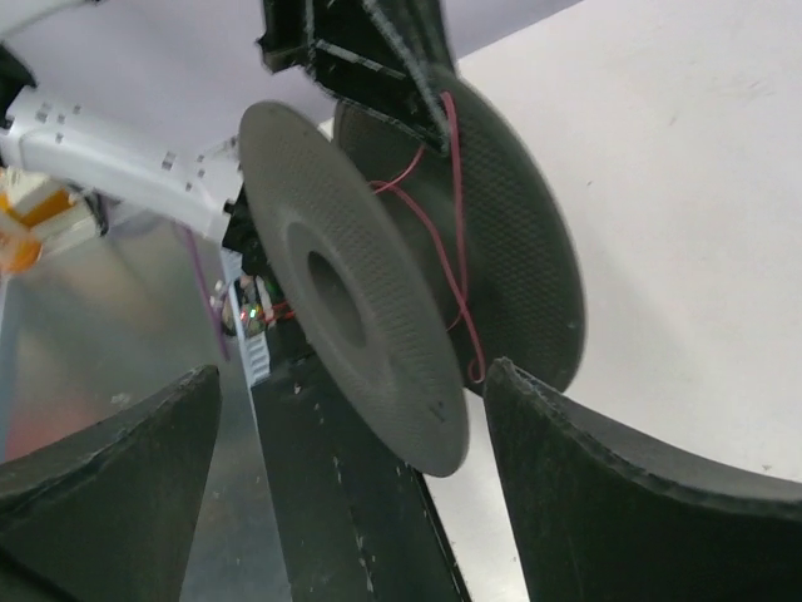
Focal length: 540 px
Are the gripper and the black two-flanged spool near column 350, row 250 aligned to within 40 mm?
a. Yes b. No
a

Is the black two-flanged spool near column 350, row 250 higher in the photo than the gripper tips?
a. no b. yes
b

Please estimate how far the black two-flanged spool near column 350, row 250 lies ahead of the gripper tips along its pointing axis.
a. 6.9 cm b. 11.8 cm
a

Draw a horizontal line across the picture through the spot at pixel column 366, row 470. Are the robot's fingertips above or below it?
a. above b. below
a

